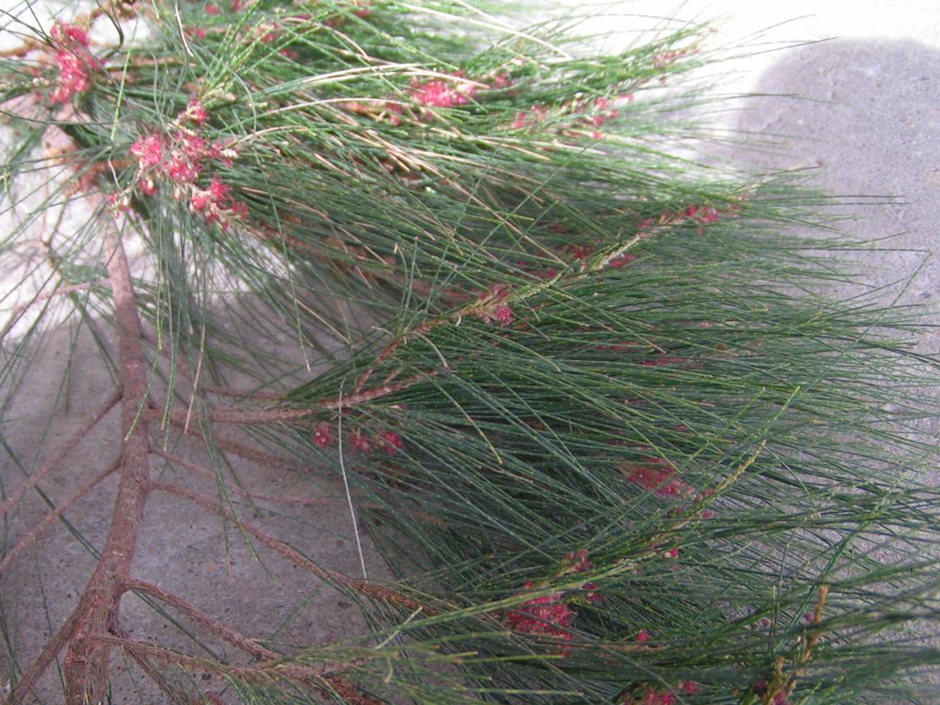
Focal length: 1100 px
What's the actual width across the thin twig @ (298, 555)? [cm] 0.3 centimetres.
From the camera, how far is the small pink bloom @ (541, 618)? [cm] 27.6 centimetres.
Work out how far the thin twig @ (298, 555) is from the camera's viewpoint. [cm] 32.6 centimetres.
